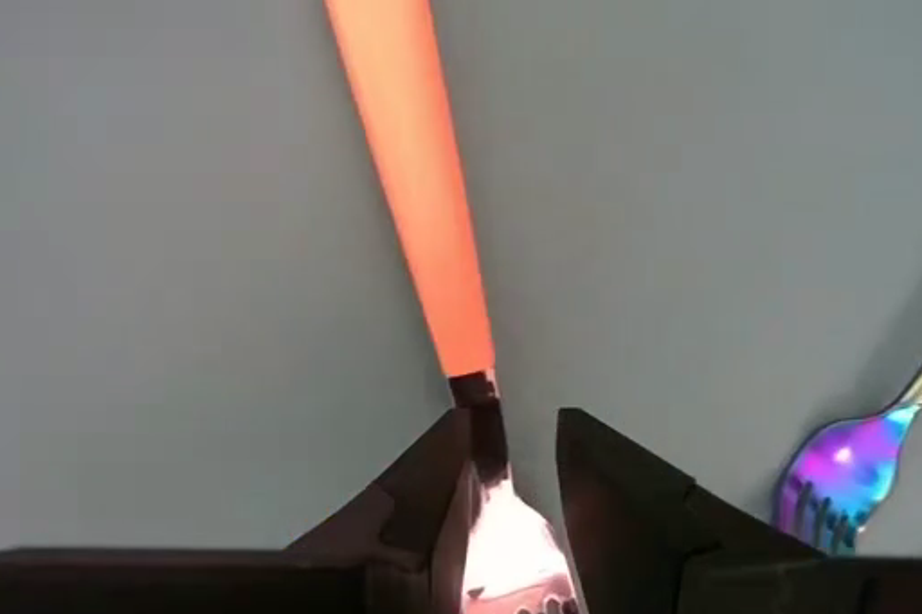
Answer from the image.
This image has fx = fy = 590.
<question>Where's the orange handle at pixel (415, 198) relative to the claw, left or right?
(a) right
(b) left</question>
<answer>b</answer>
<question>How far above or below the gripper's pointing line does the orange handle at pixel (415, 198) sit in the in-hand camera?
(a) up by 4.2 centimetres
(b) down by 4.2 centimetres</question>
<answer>a</answer>
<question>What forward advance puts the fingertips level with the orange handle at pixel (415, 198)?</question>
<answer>1.0 centimetres</answer>
